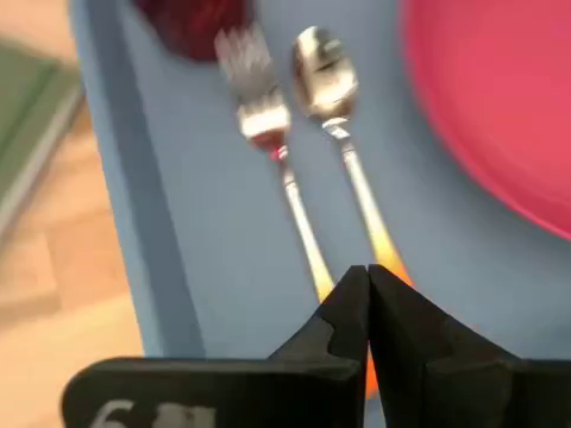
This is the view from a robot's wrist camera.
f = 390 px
Question: what depth is the plate at (560, 107) at
A rough figure will do.
Answer: about 22 centimeters

Question: The fork at (265, 119) or the cup at (190, 24): which one is farther away from the camera?
Answer: the fork

Question: What's the distance to the tray wall at (120, 178) from the camera position? A rough figure will do.
Answer: about 21 centimeters

Question: Find the distance between the point at (207, 148) and the camera. A rough figure will do.
Answer: about 23 centimeters

Question: I'd like the distance from the camera to the point at (350, 253). A rough figure will do.
Answer: about 21 centimeters

Question: Estimate the distance between the camera and the point at (154, 224). A rough figure will do.
Answer: about 21 centimeters

Question: Tell me the distance between the camera and the point at (470, 251). A rough figure will do.
Answer: about 21 centimeters

Question: Can you measure the tray wall at (120, 178) to the fork at (265, 119)? A rough figure will do.
Answer: about 9 centimeters

